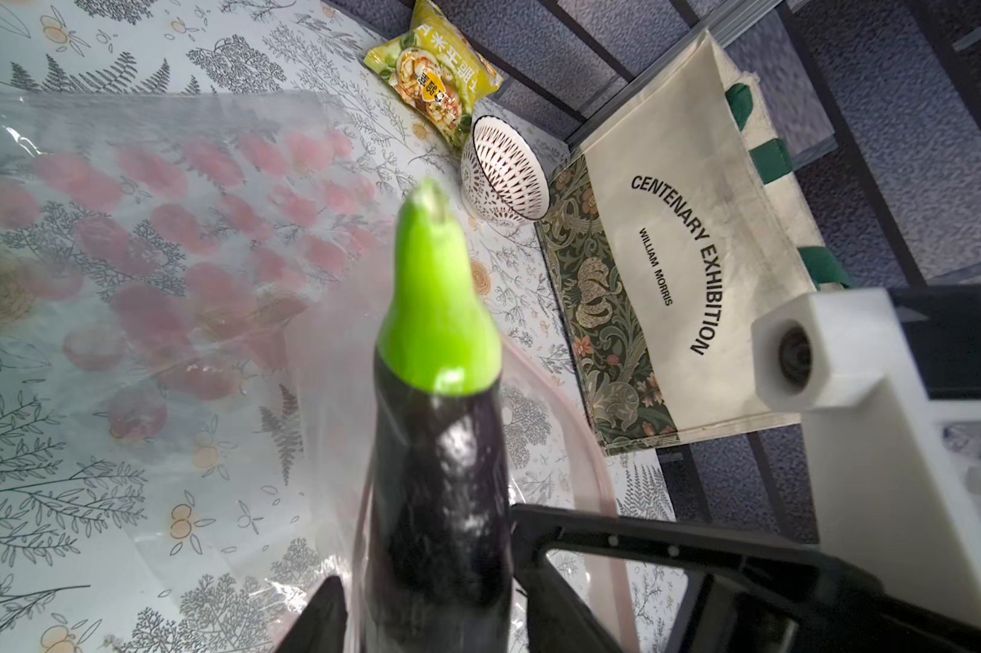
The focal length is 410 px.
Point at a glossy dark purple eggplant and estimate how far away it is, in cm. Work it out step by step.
Location: (443, 477)
Edges: (373, 453), (506, 457)
Size in pixels = √((506 − 373)² + (457 − 453)²) = 133 px
Actual size ≈ 2.4 cm
Distance = focal length × actual size / size in pixels = 410 × 2.4 / 133 = 7.4 cm
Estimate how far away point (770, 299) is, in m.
0.351
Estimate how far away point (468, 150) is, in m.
0.401
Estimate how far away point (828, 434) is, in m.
0.127
